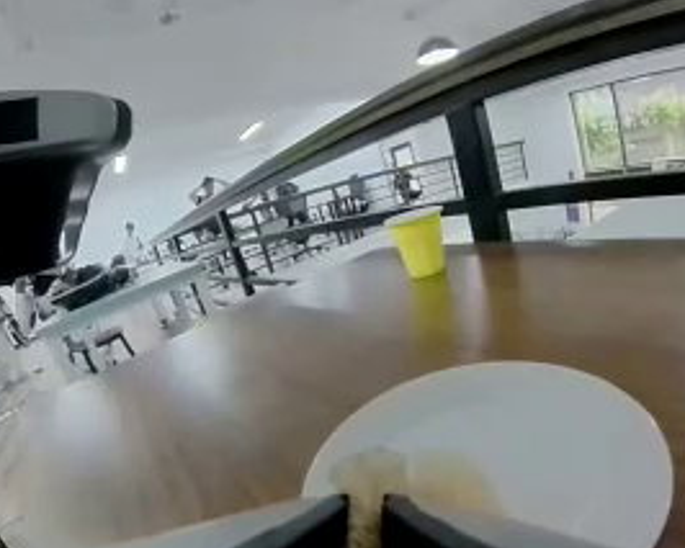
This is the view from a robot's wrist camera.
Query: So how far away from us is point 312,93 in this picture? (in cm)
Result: roughly 467 cm
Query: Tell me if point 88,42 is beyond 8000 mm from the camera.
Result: no
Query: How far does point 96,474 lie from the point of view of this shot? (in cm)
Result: roughly 23 cm
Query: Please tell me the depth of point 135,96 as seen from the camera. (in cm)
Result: roughly 386 cm
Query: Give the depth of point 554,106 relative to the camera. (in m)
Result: roughly 5.46 m
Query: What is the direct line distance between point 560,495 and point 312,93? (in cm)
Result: roughly 515 cm
